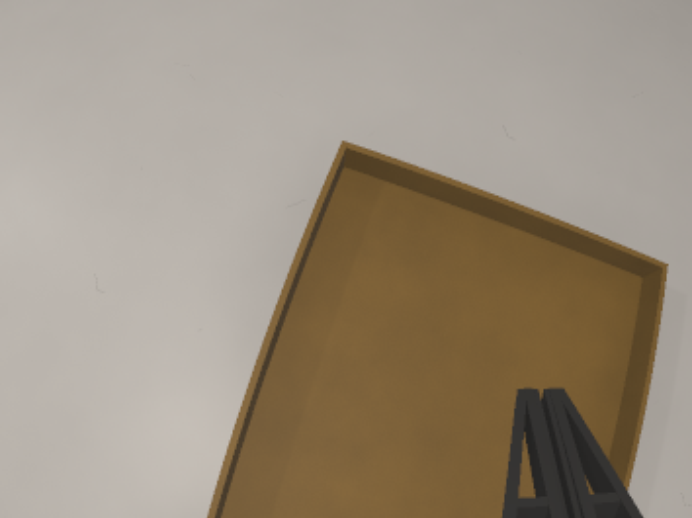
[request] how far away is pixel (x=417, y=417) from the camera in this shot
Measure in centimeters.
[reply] Approximately 21.3 cm.
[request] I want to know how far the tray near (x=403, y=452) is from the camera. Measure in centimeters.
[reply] Approximately 20.9 cm.
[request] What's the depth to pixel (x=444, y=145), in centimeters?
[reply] Approximately 25.5 cm.
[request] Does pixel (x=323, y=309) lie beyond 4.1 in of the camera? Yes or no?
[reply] Yes.
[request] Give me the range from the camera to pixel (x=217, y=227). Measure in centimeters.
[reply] Approximately 23.6 cm.
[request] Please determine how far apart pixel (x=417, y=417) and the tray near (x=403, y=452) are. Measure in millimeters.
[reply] Approximately 16 mm.
